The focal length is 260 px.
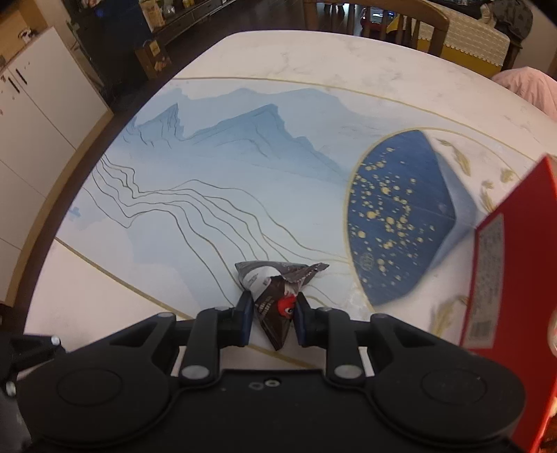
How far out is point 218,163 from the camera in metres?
0.245

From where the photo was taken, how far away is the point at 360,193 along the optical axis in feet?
0.695

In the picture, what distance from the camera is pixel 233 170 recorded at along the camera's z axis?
23.8 centimetres

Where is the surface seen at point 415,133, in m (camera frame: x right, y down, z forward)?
(0.151, -0.110, 0.232)

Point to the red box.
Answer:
(515,296)

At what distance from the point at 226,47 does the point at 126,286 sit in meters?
0.406

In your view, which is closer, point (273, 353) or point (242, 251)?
point (273, 353)

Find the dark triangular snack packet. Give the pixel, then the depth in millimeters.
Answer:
(279, 296), 138 millimeters

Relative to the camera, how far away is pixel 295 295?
140 millimetres

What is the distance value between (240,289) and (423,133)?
0.243 meters

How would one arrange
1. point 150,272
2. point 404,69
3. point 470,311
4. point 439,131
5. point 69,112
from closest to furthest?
point 470,311, point 150,272, point 439,131, point 404,69, point 69,112

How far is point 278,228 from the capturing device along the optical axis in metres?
0.208

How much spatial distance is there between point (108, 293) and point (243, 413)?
0.218m

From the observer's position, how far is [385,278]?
0.181 meters

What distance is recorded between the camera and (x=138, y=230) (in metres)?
0.226

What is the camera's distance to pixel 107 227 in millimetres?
234

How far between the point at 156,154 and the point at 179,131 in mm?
39

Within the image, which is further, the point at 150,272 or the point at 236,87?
the point at 236,87

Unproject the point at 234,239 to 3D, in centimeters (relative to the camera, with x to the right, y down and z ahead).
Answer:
(-3.2, 0.2, 20.9)
